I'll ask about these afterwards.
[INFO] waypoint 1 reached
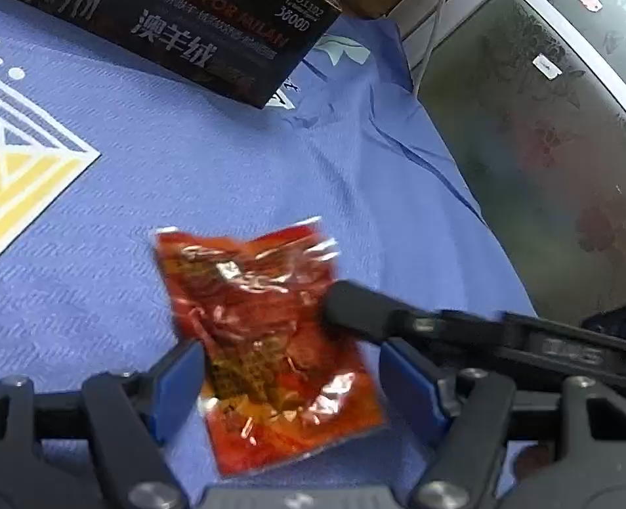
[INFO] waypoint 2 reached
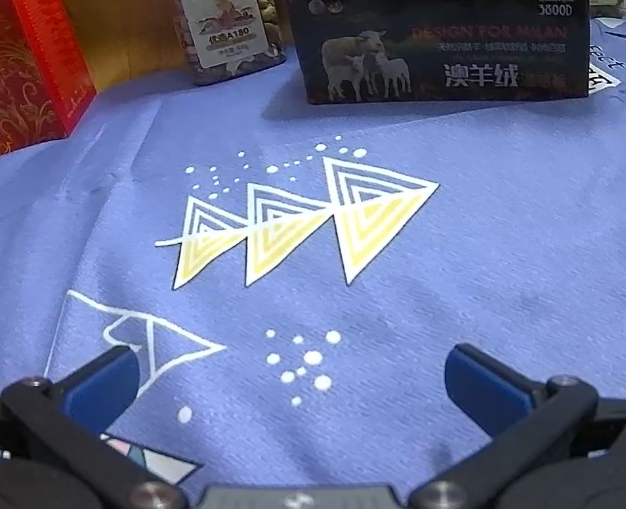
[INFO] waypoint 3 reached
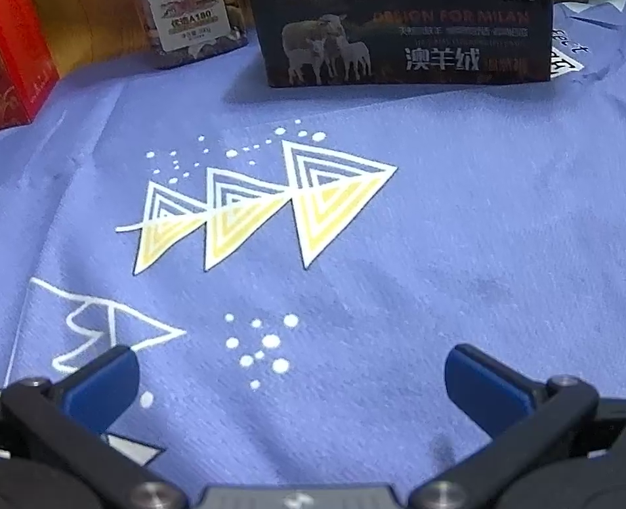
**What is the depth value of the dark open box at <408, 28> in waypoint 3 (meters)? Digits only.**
0.284

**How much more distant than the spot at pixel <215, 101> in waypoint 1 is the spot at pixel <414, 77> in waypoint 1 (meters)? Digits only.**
0.390

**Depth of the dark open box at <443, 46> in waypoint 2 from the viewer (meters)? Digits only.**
0.285

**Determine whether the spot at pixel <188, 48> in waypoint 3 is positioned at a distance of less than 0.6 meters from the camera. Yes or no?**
Yes.

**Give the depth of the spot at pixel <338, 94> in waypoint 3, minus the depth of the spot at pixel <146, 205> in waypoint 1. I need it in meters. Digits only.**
0.122

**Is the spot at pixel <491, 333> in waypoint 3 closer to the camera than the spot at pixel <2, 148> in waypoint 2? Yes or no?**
Yes.

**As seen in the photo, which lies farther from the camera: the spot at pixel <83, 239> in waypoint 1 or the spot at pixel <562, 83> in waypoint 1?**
spot at pixel <562, 83> in waypoint 1

